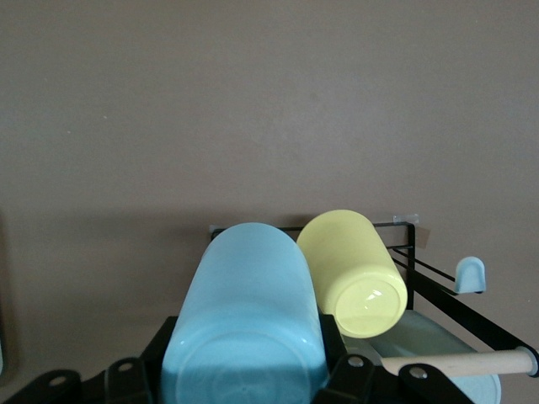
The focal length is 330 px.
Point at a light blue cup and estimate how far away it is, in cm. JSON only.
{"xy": [246, 344], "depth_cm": 11.9}
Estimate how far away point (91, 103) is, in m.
0.34
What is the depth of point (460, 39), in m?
0.36
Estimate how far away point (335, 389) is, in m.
0.09
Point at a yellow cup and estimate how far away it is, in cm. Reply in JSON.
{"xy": [360, 288], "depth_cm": 21.2}
